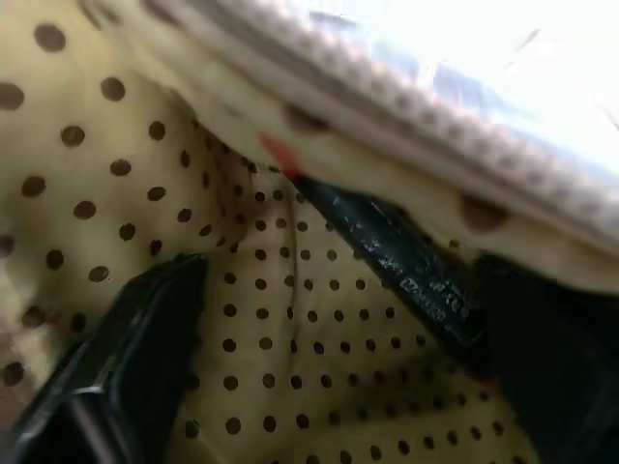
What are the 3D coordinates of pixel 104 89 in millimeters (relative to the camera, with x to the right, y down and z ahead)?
(-40, -29, 76)

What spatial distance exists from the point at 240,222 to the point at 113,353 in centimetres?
5.8

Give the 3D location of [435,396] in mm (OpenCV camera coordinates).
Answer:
(42, 53, 120)

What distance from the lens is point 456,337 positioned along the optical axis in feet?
0.35

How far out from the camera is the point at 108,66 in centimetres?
7.8

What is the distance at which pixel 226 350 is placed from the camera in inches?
4.10

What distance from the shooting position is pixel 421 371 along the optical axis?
0.405ft

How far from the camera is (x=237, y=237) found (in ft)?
0.37

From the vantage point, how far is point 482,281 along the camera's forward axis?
9.9cm

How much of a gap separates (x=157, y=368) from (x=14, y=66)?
2.36 inches

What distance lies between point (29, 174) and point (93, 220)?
1.4cm

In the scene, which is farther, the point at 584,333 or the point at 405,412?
the point at 405,412

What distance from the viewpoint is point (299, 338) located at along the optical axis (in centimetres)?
11.8

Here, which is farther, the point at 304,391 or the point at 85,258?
the point at 304,391

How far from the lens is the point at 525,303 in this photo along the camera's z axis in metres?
0.07

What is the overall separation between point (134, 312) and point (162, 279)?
1.1 centimetres

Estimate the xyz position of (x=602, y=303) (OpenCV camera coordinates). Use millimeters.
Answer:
(50, 12, 63)

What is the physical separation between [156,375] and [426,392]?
0.09 meters

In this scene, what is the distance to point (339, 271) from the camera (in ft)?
0.41

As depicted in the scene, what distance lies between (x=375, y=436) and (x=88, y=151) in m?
0.11

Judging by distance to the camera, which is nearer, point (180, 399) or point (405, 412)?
point (180, 399)
